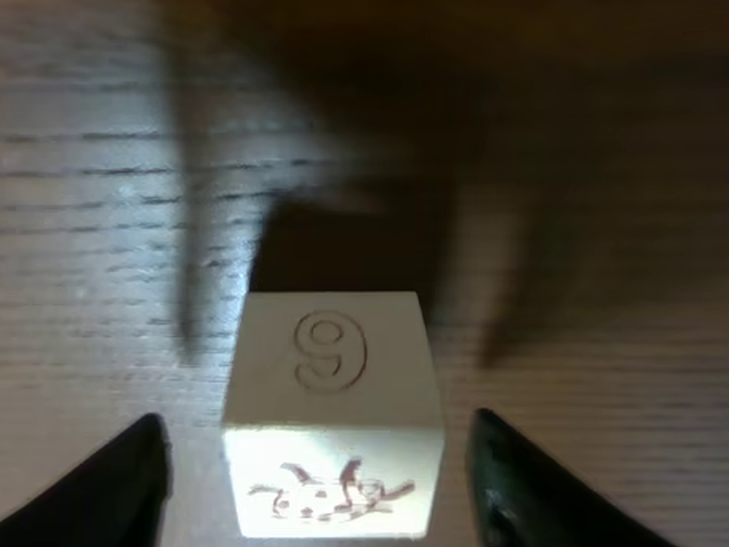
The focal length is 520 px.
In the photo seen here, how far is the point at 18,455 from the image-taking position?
0.385 feet

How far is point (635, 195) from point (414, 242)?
3.6 cm

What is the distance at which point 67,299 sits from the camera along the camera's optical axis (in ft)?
0.301

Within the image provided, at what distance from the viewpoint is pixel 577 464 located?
13.1 centimetres

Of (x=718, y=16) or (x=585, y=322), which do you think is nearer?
(x=718, y=16)

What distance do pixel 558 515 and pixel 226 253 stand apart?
62 mm

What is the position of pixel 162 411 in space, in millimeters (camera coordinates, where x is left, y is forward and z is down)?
(45, 111, 31)

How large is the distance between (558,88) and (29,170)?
8.1 cm

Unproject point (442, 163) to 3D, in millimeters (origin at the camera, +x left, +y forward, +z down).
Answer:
(-12, 82, -17)

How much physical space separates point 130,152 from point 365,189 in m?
0.037

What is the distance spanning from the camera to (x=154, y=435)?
3.41 inches

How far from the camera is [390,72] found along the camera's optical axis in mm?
73

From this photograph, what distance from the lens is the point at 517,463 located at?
0.077m

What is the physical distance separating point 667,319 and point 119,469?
0.100 m

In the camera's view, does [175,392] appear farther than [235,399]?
Yes

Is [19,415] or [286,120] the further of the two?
[19,415]

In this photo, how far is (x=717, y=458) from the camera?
0.433 feet

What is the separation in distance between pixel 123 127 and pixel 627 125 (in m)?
0.075

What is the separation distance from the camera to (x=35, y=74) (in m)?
0.068

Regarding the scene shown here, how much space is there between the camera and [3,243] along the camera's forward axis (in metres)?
0.084

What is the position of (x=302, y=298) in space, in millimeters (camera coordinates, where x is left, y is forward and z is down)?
(11, 90, 4)
